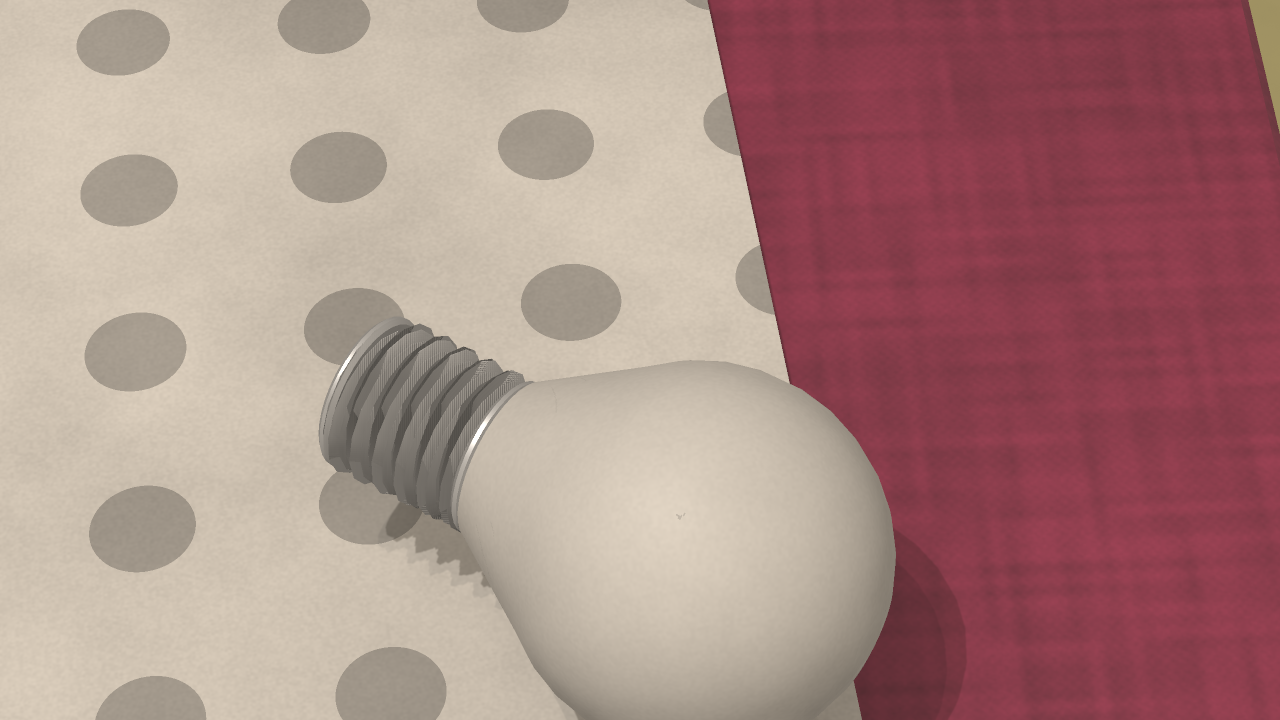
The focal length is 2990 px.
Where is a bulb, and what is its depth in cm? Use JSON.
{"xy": [636, 520], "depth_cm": 40.8}
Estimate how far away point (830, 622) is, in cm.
41.3
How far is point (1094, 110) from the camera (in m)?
0.531
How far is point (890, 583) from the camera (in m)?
0.426
